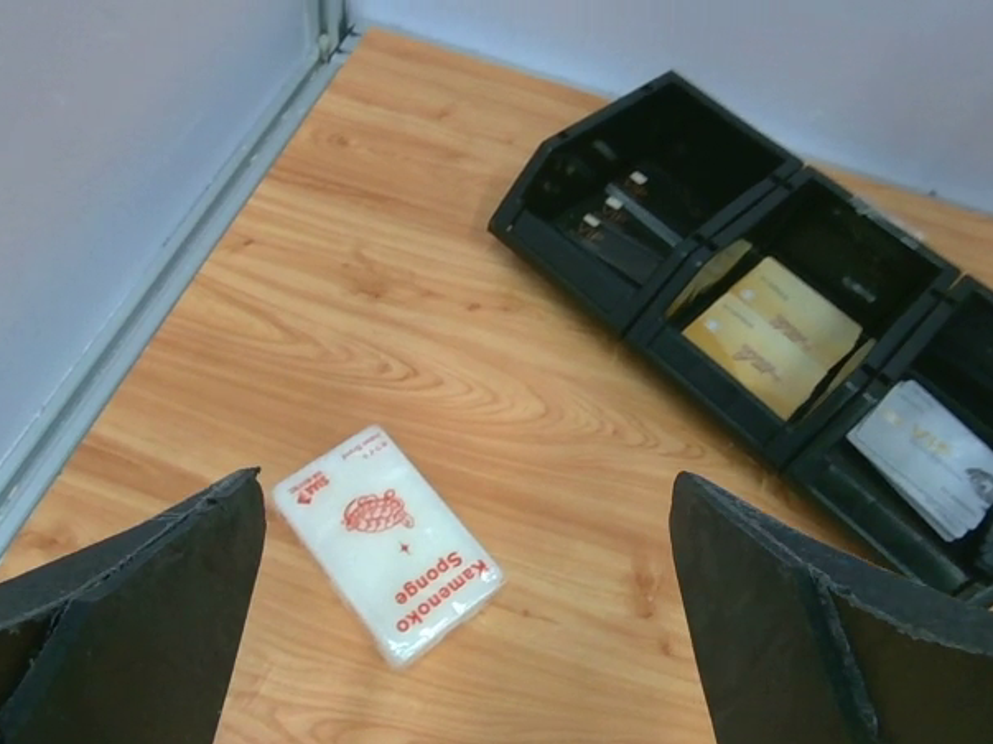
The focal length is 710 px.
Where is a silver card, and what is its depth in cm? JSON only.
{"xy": [929, 461], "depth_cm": 44.2}
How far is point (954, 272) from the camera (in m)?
0.439
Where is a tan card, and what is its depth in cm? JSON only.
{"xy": [769, 330], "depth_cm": 48.7}
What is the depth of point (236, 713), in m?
0.332
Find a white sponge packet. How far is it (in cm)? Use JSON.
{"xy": [387, 544], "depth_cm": 35.5}
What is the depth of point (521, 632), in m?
0.369
